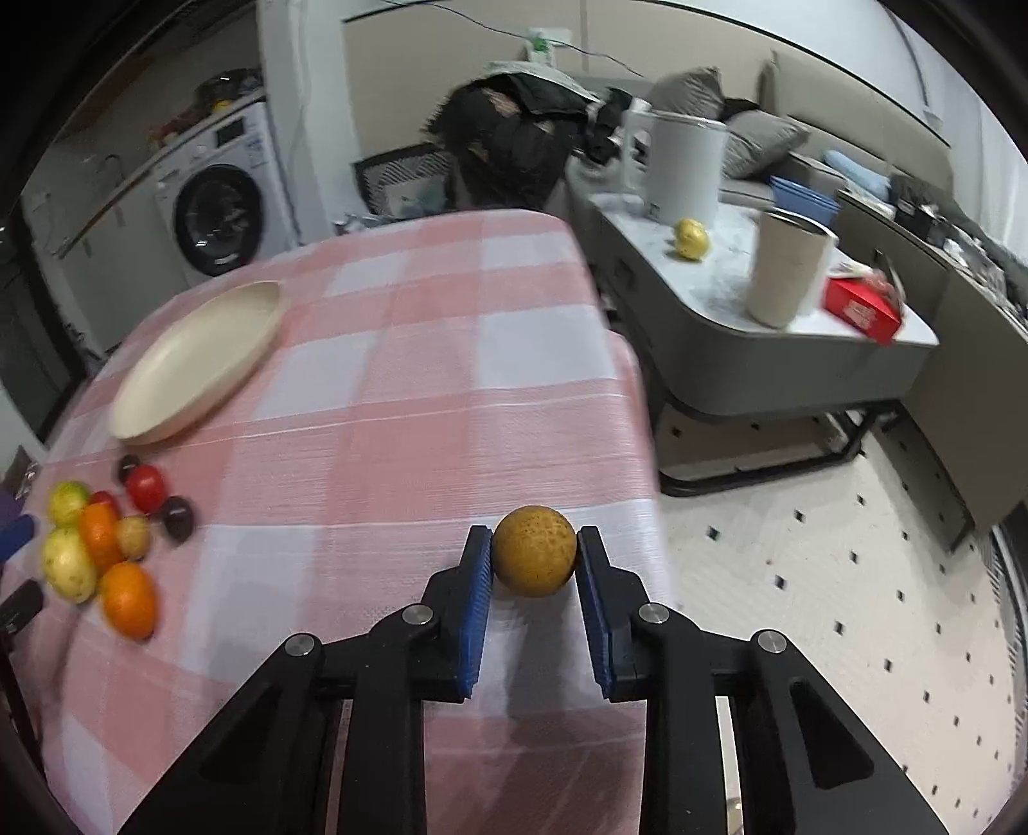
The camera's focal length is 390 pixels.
Which direction, right or left, must x grow across the image so that the yellow fruit located at x=691, y=239 gets a larger x than the round brownish-yellow fruit located at x=535, y=551?
Answer: right
To get the yellow fruit located at x=691, y=239 sliding toward the round brownish-yellow fruit located at x=535, y=551, which side of it do I hit, right or left, camera view?
Answer: right
If someone viewed this photo upside down, would the round brownish-yellow fruit located at x=535, y=551 look higher than the yellow fruit located at x=691, y=239 to them?
Answer: yes
Which of the yellow fruit located at x=691, y=239 or the round brownish-yellow fruit located at x=535, y=551 would a ball rolled straight from the camera at constant speed hit first, if aimed at each in turn?
Answer: the round brownish-yellow fruit
